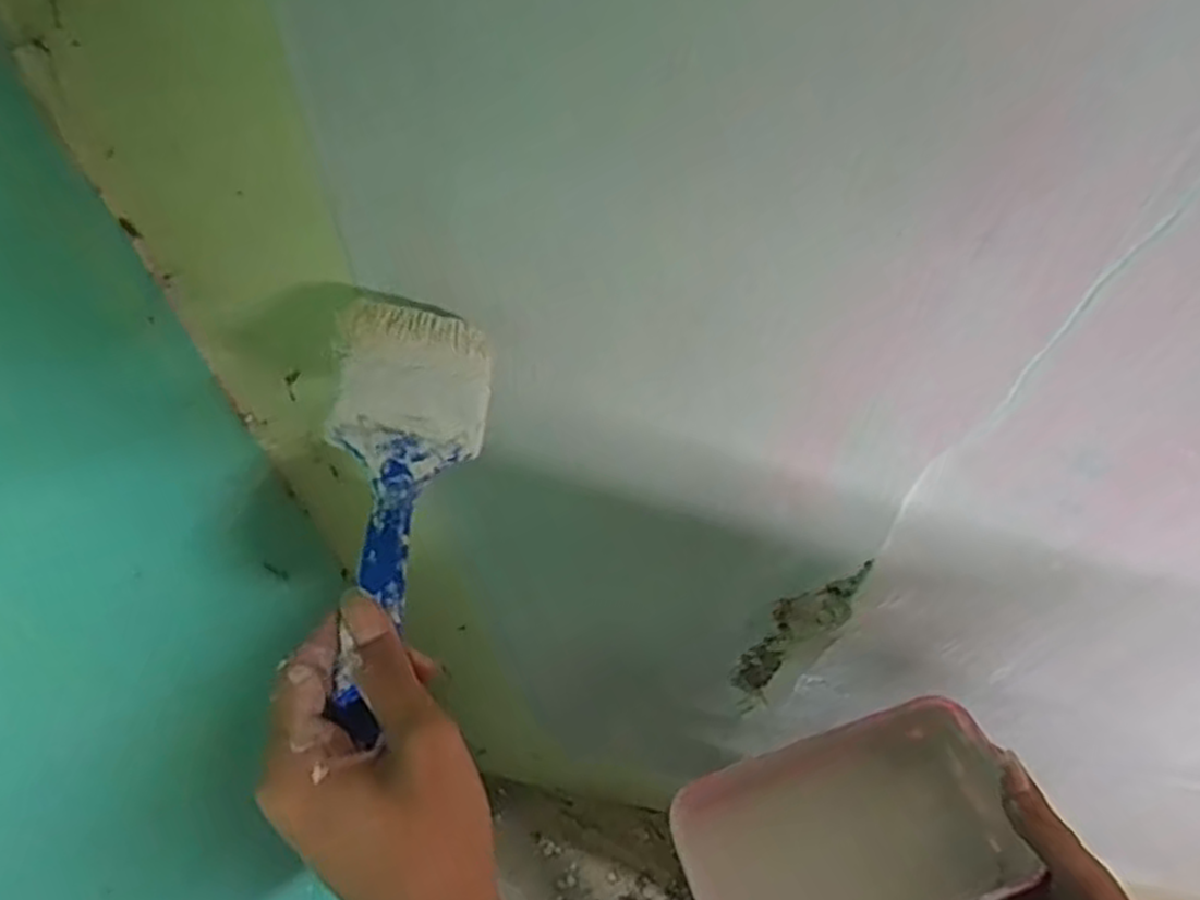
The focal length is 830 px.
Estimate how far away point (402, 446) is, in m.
0.34
